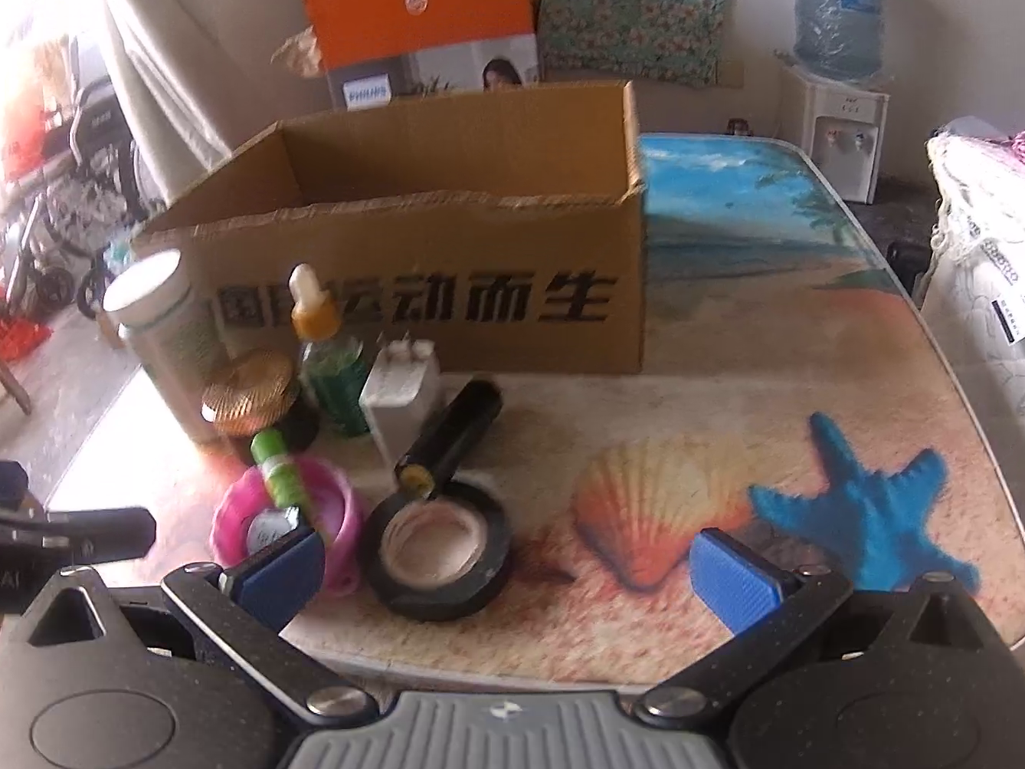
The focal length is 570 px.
1. How much jaw opening does the black tape roll at pixel [449, 600] require?
~6.8 centimeters
2. Estimate the distance between the camera and the cardboard box at pixel [474, 223].
~26.1 centimeters
